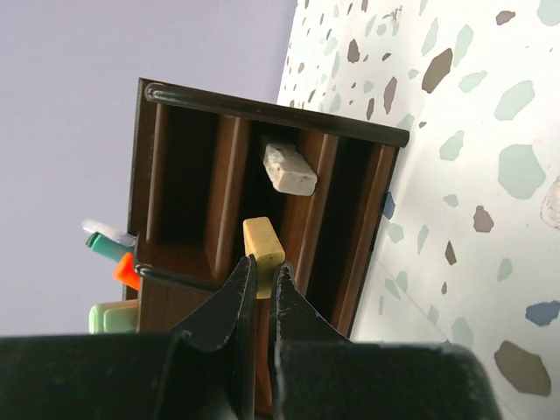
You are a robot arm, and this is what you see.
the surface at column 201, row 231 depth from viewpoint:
24.8 centimeters
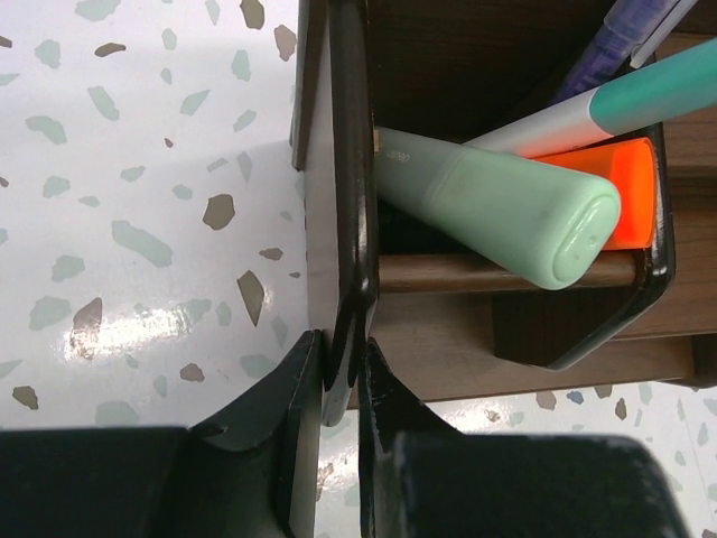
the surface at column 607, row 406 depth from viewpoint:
26.0 centimeters
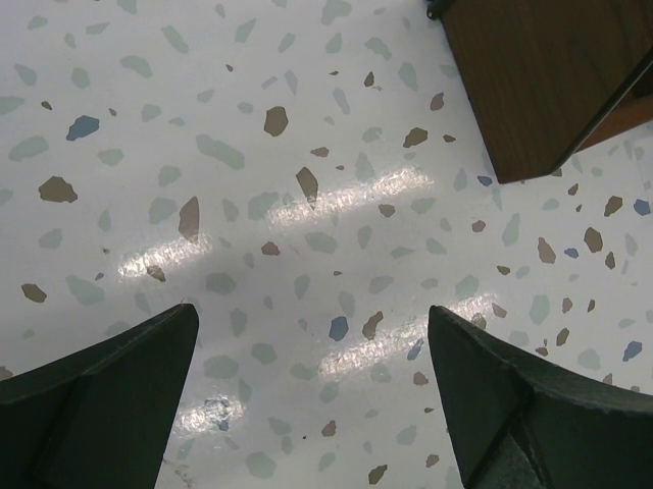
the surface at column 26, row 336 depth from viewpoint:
21.9 centimeters
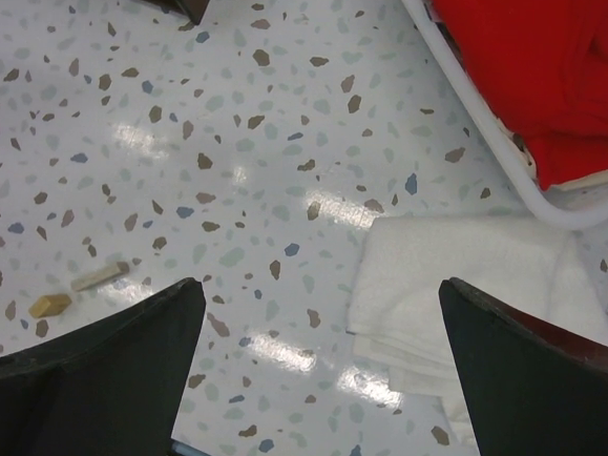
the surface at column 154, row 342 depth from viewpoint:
10.8 centimeters
